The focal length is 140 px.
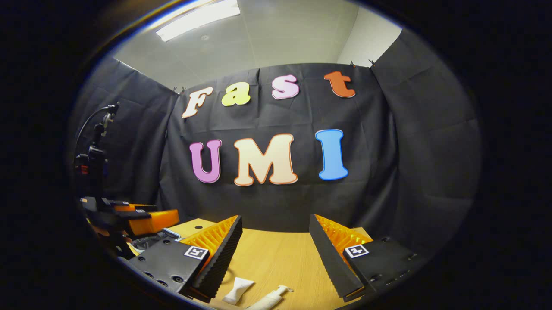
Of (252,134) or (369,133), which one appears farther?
(252,134)

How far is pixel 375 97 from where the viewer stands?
68.1cm

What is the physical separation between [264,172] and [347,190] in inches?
19.79

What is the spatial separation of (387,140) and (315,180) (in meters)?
0.537

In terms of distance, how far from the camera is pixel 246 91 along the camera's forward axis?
3.176 feet

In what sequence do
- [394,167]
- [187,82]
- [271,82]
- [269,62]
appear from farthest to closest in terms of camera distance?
[187,82]
[269,62]
[271,82]
[394,167]

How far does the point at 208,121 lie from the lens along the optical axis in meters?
0.957

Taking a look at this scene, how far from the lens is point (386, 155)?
0.629m

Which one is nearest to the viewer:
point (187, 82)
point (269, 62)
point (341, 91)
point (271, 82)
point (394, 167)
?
point (394, 167)

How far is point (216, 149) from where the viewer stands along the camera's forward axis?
0.880 m

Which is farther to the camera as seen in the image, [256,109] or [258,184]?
[256,109]

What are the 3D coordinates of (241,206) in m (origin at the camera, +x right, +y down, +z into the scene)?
(-0.222, 0.344, 0.816)

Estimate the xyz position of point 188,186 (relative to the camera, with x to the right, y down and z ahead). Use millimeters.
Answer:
(-681, 240, 901)

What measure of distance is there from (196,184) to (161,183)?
420mm

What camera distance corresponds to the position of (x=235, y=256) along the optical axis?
463 millimetres

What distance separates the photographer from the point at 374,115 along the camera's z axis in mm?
672

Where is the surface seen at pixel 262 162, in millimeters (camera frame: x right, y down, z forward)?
(-82, 27, 823)

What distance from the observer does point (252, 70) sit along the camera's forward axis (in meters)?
1.027

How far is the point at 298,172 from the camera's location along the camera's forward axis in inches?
30.54

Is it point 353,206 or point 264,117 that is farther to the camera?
point 264,117

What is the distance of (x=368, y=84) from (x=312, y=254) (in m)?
1.252

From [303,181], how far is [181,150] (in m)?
0.975

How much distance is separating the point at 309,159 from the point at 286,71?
85.4cm
